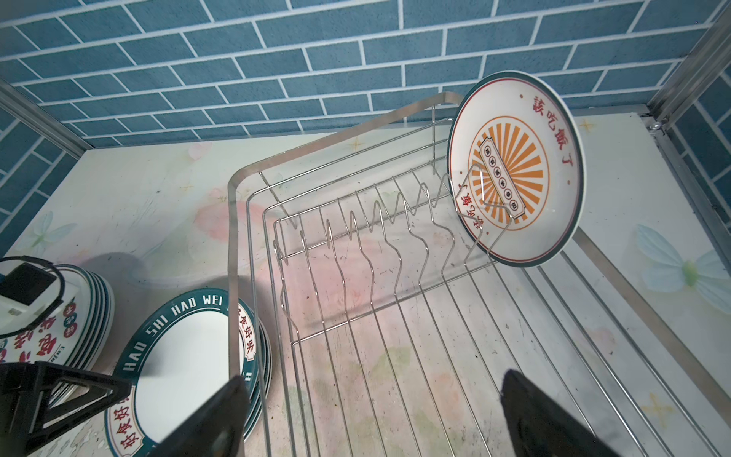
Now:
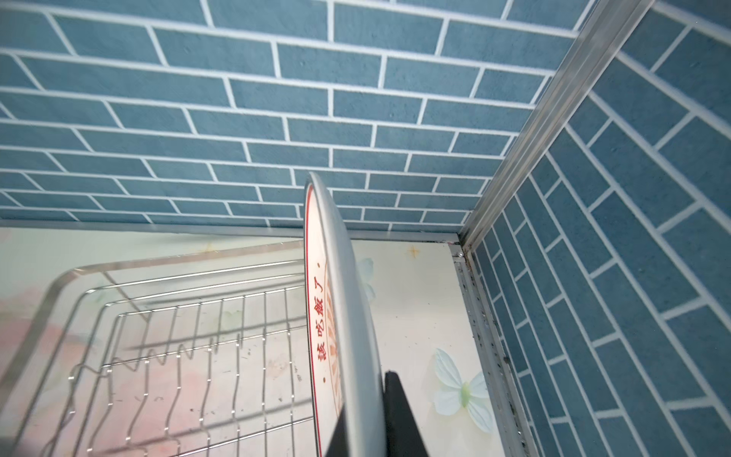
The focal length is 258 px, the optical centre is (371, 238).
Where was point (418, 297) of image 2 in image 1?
[602, 173]
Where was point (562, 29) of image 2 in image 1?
out of view
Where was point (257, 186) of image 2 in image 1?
[402, 66]
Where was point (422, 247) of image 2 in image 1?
[599, 120]
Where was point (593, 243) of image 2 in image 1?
out of view
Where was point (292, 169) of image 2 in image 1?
[445, 30]
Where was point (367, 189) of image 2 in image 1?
[532, 44]
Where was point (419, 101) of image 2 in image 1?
out of view
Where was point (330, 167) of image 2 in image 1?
[492, 16]
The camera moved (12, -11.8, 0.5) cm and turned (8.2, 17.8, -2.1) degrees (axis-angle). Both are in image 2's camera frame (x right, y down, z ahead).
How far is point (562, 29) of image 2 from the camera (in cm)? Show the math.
Same point in image 1: out of view, so can't triangulate
Estimated depth ≈ 30.0 cm
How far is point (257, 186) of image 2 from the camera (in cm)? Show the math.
Same point in image 1: (402, 66)
Lens distortion: small, but non-square pixels can throw off triangulation
Estimated depth ≈ 44.2 cm
